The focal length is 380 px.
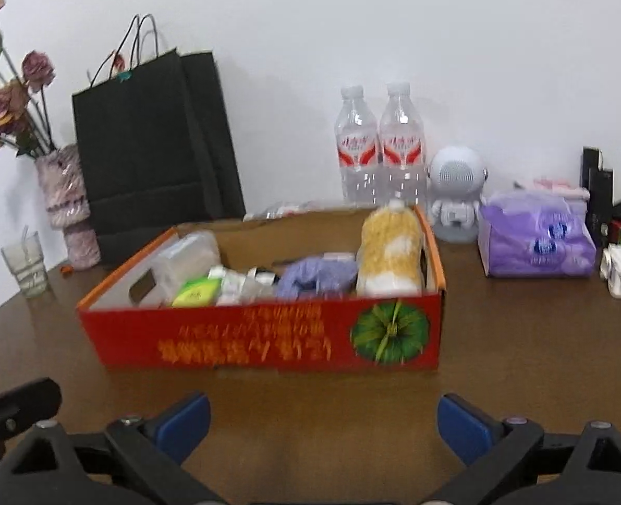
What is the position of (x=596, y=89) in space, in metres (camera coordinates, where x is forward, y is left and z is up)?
(0.447, -0.438, 0.276)

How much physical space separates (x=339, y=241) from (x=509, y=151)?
0.309 m

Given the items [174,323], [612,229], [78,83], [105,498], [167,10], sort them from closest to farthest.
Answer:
1. [105,498]
2. [174,323]
3. [612,229]
4. [167,10]
5. [78,83]

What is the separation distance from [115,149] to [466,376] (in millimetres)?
587

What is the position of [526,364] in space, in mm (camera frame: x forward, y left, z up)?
(269, -175, -85)

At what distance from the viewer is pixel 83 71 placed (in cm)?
63.3

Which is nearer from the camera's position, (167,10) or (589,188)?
(589,188)

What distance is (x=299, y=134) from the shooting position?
1.978 ft

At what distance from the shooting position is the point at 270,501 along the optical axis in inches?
7.63

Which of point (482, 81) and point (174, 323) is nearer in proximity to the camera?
point (174, 323)

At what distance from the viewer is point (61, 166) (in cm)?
59.3

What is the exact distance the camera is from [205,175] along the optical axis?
54.3 cm

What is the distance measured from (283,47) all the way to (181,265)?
0.371 m

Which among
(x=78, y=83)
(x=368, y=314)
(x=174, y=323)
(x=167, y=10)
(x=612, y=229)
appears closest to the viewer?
(x=368, y=314)

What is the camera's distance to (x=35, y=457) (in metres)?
0.062

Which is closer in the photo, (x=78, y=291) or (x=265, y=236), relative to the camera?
(x=265, y=236)

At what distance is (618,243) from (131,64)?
83.2cm

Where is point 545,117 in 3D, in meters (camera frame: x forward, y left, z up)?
(0.492, -0.354, 0.221)

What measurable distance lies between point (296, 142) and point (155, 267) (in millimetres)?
303

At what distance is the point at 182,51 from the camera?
58.5cm

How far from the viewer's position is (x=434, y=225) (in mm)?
565

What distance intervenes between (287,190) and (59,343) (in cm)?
42.2

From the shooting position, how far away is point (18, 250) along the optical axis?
0.567m
